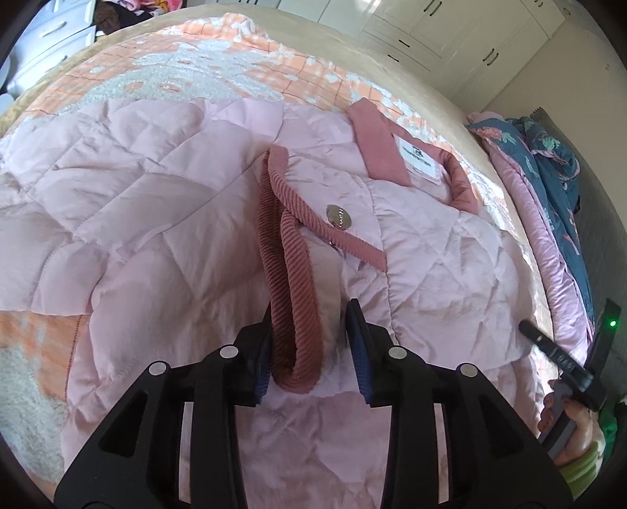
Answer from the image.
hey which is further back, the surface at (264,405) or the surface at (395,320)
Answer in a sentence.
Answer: The farther one is the surface at (395,320).
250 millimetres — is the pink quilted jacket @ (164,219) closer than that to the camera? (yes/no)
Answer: yes
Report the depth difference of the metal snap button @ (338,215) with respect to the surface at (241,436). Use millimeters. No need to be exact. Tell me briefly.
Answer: About 43 millimetres further away.
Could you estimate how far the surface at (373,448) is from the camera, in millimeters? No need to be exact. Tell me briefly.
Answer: 105 millimetres, roughly.
